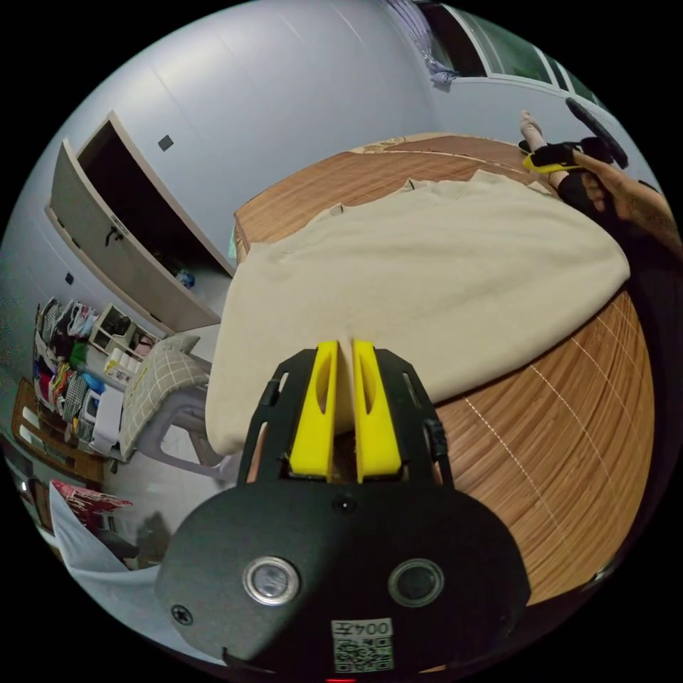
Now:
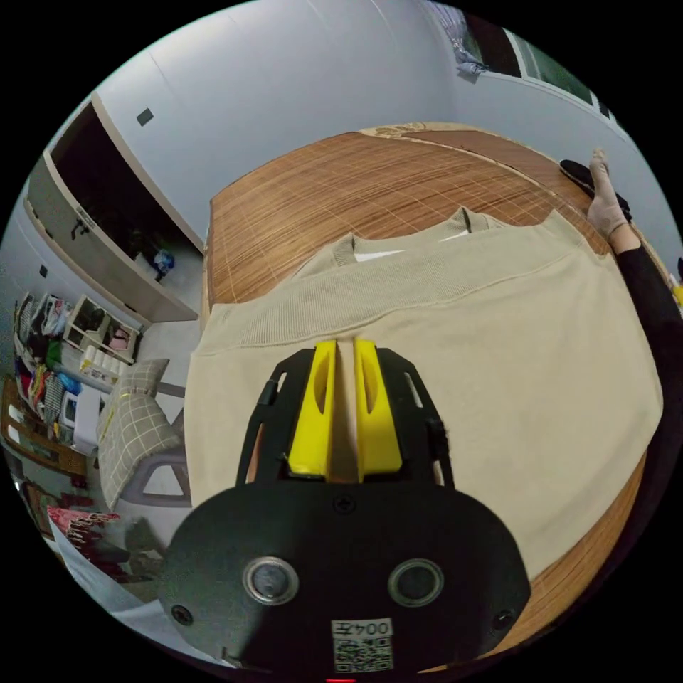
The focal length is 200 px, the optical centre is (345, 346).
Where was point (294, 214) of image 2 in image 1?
[303, 210]
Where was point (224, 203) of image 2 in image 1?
[246, 214]
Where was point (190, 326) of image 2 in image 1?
[211, 330]
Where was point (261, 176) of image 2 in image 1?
[275, 194]
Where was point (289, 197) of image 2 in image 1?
[299, 202]
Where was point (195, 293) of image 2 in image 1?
[217, 306]
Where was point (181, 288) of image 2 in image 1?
[204, 302]
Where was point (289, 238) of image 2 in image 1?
[301, 220]
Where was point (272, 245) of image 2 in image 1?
[289, 226]
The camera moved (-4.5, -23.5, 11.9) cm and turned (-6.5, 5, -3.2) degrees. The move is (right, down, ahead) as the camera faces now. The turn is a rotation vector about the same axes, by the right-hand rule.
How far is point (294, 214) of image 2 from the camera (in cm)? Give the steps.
In image 1: (303, 210)
Lens distortion: too large to triangulate
Depth ≈ 40.2 cm
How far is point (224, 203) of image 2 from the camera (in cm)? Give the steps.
In image 1: (246, 214)
Lens distortion: too large to triangulate
Depth ≈ 65.8 cm
